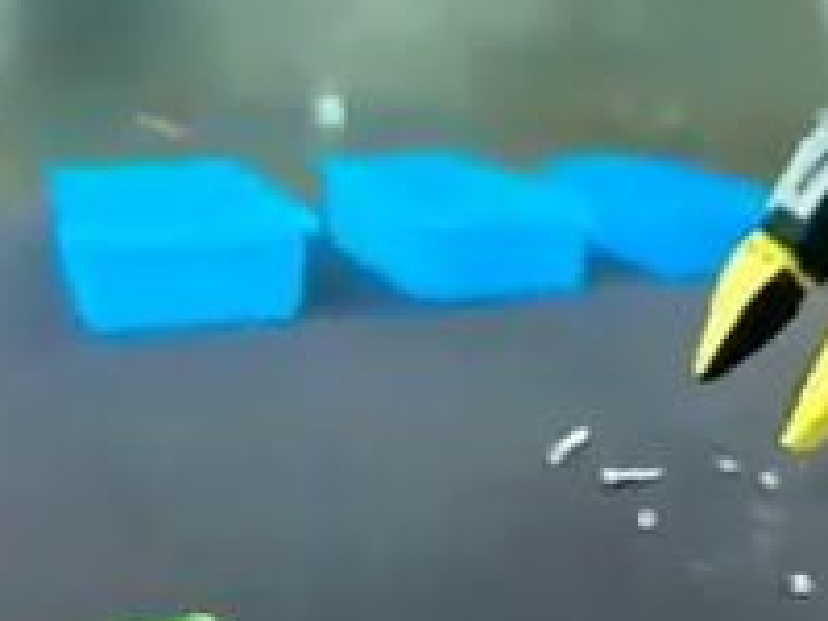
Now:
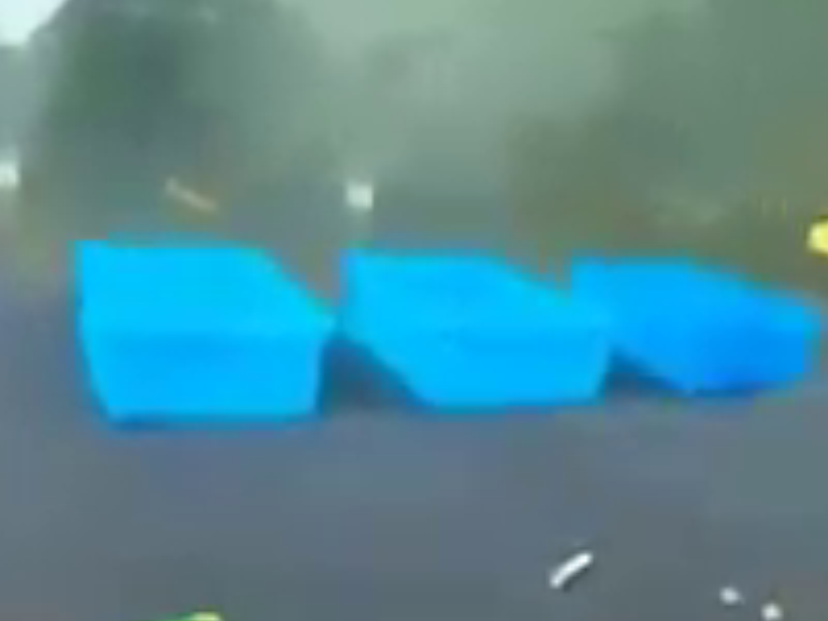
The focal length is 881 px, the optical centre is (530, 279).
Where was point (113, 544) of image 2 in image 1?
[107, 457]
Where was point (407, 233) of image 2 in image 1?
[382, 136]
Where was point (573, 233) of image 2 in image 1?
[544, 138]
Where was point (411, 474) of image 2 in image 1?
[398, 371]
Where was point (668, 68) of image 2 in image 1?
out of view
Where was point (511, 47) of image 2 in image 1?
out of view
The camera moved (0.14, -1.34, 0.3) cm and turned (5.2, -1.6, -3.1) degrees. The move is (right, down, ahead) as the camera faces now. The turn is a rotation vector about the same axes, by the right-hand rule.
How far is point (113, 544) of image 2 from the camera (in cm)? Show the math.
Match in image 1: (107, 457)
Lens distortion: too large to triangulate
Estimated depth ~ 28.0 cm
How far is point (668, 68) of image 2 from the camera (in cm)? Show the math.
Match in image 1: out of view, so can't triangulate
Estimated depth ~ 83.6 cm
